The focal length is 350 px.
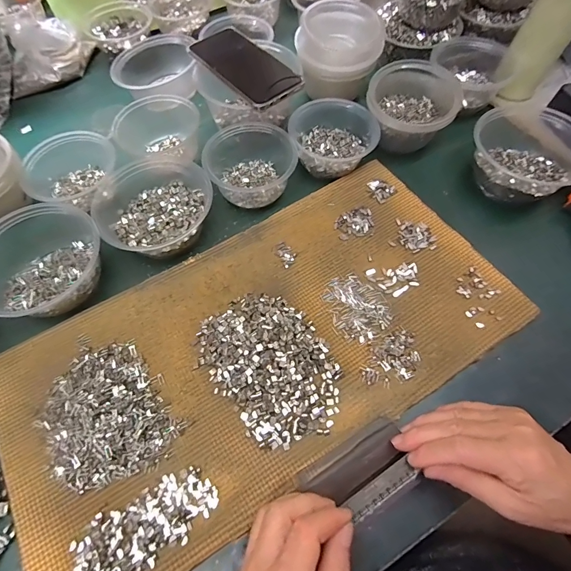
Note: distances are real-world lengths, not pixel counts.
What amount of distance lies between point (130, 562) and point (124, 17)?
2.510 ft

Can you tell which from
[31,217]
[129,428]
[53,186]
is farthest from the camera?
[53,186]

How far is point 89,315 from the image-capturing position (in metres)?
0.377

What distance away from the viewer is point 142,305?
0.388 meters

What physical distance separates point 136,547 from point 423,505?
24.1 cm

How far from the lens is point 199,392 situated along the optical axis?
1.131 ft

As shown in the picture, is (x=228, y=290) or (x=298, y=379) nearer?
(x=298, y=379)

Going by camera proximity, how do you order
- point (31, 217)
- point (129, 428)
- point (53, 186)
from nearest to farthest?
point (129, 428)
point (31, 217)
point (53, 186)

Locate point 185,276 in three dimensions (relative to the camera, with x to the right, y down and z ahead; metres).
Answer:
(-0.117, -0.011, 0.406)

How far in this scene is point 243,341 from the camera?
355 millimetres

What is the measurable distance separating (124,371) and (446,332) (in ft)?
1.083

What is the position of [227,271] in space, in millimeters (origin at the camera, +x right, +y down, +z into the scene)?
(-69, -17, 413)

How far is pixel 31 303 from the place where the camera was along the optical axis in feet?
1.163

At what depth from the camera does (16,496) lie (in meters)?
0.302

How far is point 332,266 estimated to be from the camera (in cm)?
41.3

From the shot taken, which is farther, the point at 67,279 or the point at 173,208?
the point at 173,208

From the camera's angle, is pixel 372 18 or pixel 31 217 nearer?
pixel 31 217

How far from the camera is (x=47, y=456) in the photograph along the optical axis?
31.4cm

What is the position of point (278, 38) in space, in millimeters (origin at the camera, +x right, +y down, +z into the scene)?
(-14, -481, 669)

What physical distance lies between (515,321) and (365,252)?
169 millimetres

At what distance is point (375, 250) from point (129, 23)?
1.911 feet

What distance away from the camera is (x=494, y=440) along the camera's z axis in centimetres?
27.1

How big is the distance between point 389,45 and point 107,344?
578 mm
